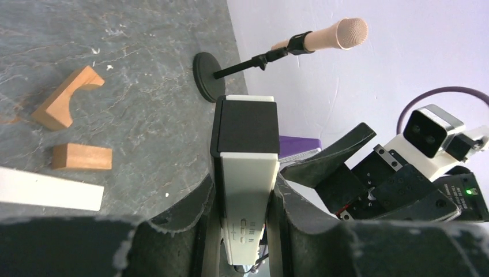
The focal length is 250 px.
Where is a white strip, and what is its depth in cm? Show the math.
Pixel: (27, 187)
Opposite edges: (47, 205), (52, 177)
Size in the image = √((52 − 47)² + (205 − 177)²) = 28 px
Real size ≈ 2.7 cm
Depth = focal length × real size ÷ size in the image = 250 × 2.7 ÷ 28 = 24.1 cm
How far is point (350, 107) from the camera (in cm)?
76.2
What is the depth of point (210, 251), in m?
0.076
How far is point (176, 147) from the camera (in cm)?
43.4
